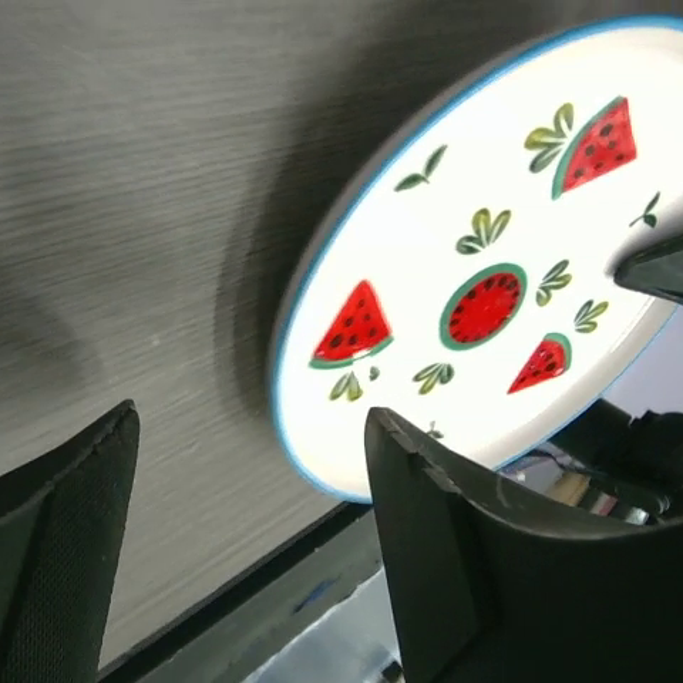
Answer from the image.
[INFO] range to the plate located at (456, 302) from gripper tips: 107 mm
